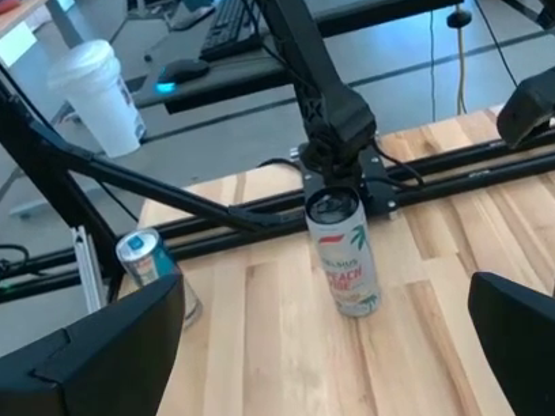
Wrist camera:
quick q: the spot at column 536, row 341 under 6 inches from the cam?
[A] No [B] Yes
B
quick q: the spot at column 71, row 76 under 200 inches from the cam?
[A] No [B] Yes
B
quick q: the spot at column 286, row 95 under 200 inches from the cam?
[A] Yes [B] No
A
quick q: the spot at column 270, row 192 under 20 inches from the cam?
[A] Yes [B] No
B
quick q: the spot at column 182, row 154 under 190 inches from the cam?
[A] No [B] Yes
B
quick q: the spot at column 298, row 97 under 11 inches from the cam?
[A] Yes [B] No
B
